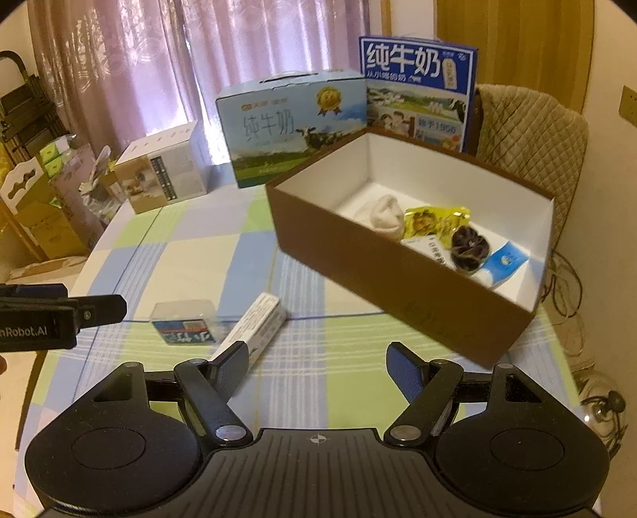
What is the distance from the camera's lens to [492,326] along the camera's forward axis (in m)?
0.250

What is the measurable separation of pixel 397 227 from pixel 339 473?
388mm

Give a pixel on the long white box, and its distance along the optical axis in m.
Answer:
(254, 323), 0.328 m

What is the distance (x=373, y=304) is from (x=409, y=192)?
256 millimetres

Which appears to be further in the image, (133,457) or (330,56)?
(330,56)

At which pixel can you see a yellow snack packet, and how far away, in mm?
(431,219), 452 mm

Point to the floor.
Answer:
(565, 279)

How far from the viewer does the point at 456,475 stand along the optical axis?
0.042 metres

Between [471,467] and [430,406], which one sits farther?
[430,406]

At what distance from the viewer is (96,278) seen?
459mm

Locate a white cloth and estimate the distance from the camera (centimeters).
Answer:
[382,212], 41.1 centimeters

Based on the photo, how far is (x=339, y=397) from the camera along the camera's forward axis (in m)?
0.301

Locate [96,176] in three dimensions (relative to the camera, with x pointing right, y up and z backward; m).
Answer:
(-0.906, 0.407, -0.918)

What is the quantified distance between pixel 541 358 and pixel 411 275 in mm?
217

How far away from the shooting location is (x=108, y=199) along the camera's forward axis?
3.211 ft

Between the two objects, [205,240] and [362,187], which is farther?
[362,187]

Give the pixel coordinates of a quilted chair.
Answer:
(529, 135)

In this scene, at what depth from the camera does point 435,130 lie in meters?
0.505

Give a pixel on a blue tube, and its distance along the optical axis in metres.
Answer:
[503, 262], 0.387 metres

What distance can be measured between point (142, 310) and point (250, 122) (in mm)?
377

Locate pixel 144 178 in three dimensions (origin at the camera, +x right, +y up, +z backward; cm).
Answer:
(-36.3, 20.4, -52.3)

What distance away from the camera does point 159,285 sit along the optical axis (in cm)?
43.6

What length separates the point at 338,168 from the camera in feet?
1.551
